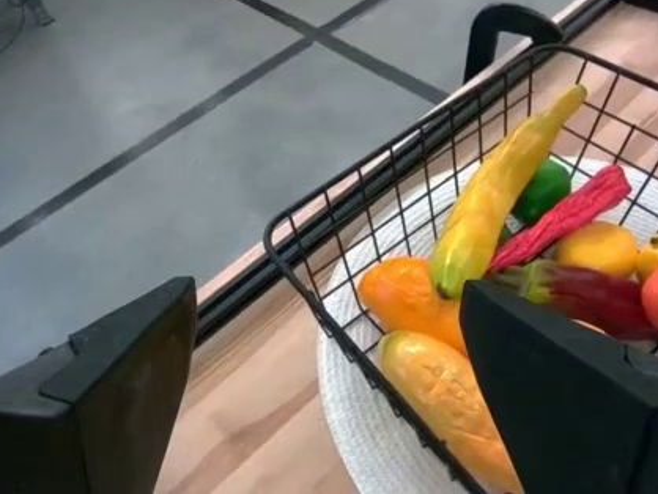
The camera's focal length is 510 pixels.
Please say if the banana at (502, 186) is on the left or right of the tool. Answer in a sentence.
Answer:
That's right.
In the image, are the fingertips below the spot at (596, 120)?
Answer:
Yes.
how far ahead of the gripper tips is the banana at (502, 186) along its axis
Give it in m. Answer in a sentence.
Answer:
That'd be 0.261 m.
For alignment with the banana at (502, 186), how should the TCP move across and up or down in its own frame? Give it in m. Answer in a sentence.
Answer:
Move the gripper 0.142 m right and 0.051 m down.
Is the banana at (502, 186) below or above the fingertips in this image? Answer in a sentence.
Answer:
The banana at (502, 186) appears above the fingertips in the image.
